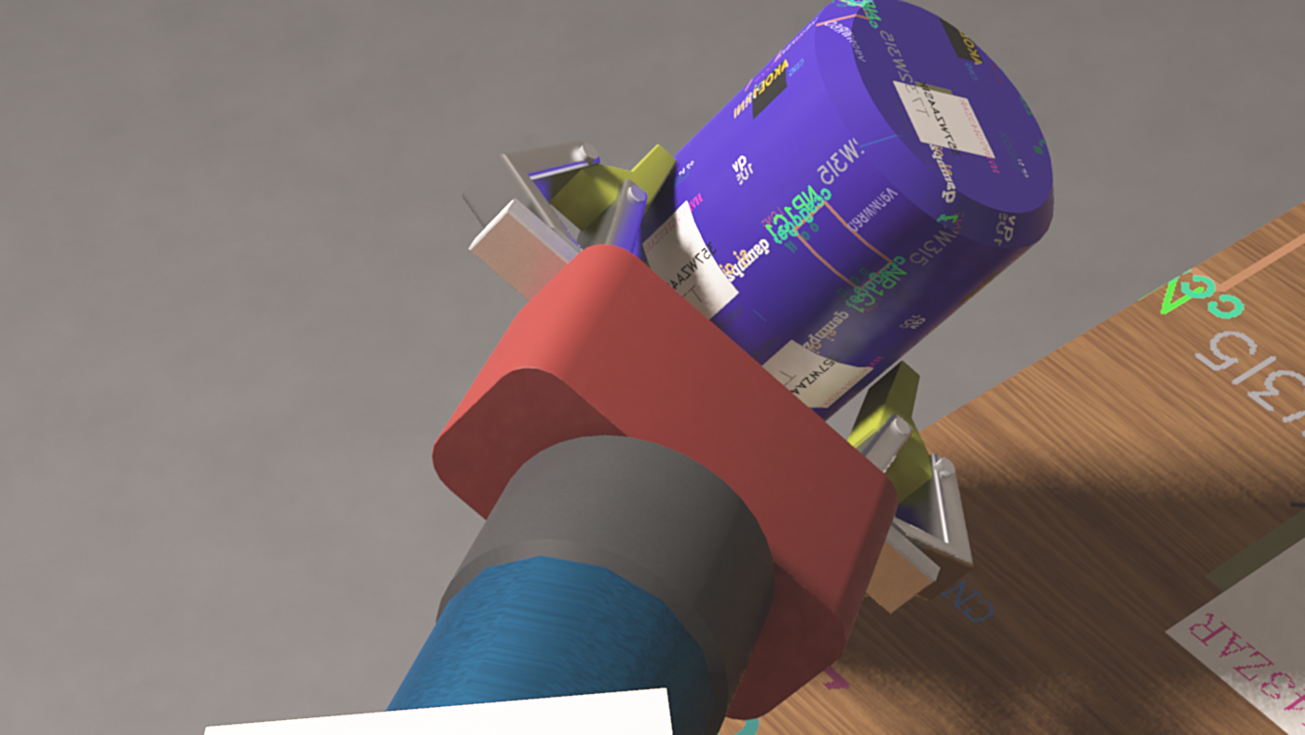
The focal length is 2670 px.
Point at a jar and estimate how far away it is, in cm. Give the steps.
Position in the image: (852, 197)
Edge pixels: (743, 87), (960, 307)
Size in the image = sqrt((960 - 743)^2 + (307 - 87)^2) = 309 px
Physical size: about 7.4 cm
Distance = focal length * physical size / size in the image = 2670 * 7.4 / 309 = 63.9 cm
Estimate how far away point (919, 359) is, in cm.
167.3
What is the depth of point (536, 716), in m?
0.47
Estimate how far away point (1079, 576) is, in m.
0.74
